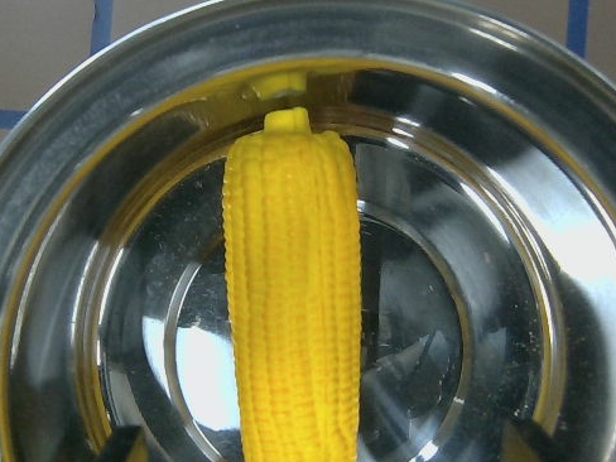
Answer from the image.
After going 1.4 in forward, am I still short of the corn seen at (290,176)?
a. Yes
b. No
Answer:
a. Yes
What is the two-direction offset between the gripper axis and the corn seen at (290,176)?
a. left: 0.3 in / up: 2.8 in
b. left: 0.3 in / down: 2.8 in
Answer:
a. left: 0.3 in / up: 2.8 in
